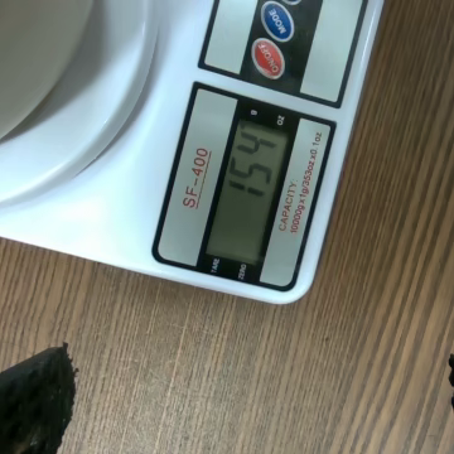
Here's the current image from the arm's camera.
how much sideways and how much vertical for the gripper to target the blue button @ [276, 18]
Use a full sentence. Lining the jaws up with the blue button @ [276, 18] requires a translation of 0.1 in right and 3.0 in up.
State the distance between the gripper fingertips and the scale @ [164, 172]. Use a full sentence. The Euclidean distance from the gripper fingertips to the scale is 3.4 in.
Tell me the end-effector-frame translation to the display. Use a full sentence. My fingers reach the display once I move 0.3 in left, 0.6 in up and 2.9 in forward.
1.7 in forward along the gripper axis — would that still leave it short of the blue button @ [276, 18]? yes
